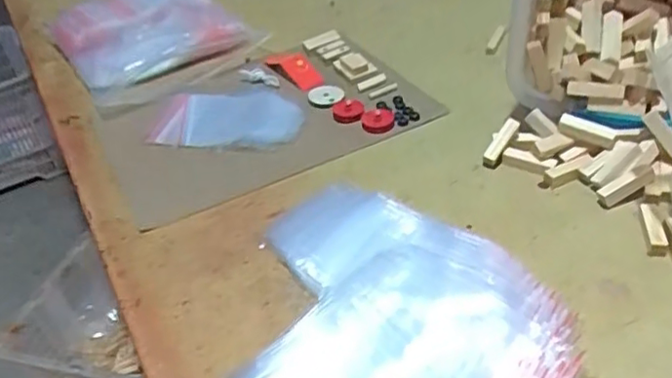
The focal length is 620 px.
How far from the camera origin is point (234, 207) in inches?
19.00

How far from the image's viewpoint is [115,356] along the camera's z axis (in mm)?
977

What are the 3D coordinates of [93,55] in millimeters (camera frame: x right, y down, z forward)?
(-287, -159, 733)

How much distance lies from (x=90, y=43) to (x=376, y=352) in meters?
0.56

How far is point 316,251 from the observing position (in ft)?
1.40

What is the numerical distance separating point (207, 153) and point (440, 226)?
238 mm

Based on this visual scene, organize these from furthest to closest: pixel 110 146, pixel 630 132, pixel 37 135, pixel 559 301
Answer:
pixel 37 135 → pixel 110 146 → pixel 630 132 → pixel 559 301

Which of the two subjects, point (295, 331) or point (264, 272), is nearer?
point (295, 331)

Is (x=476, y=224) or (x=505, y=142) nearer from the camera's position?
(x=476, y=224)

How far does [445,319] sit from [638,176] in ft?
0.62

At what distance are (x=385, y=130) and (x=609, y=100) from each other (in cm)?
18.4

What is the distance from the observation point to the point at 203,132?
0.66 meters

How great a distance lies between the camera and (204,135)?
66.2cm

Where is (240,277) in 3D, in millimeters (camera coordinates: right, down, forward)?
(-65, 60, 422)

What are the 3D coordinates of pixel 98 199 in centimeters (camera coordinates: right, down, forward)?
(-18.8, 0.8, 49.3)

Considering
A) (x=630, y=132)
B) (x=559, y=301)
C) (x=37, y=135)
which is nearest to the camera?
(x=559, y=301)

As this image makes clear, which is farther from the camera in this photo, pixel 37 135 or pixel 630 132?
pixel 37 135

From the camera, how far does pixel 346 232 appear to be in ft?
1.43

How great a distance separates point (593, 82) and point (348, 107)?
0.21 m

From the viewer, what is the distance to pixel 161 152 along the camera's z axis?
0.58m

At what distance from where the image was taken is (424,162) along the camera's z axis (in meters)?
0.51

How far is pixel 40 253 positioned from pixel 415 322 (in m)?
1.32

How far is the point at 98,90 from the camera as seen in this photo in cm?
66.4
